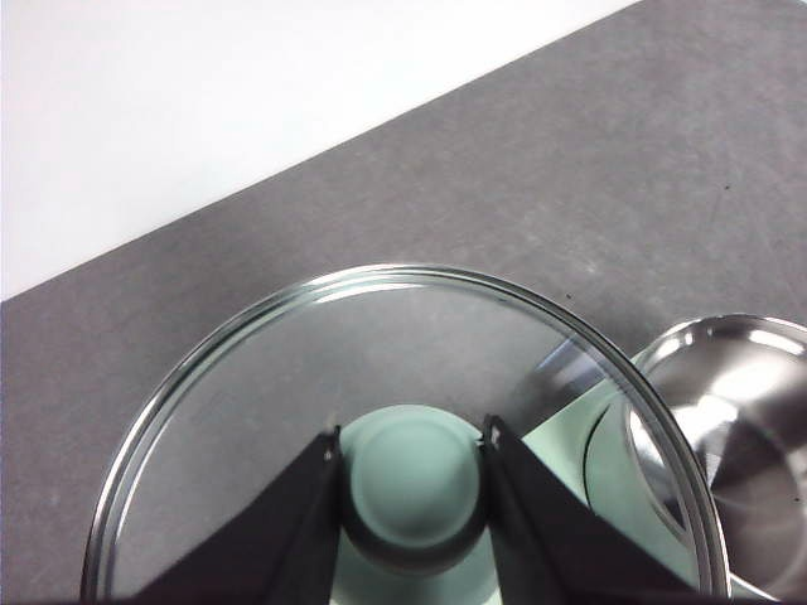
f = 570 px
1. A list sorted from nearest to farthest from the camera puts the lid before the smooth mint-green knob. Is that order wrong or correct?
wrong
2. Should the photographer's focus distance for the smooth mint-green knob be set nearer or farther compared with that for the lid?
nearer
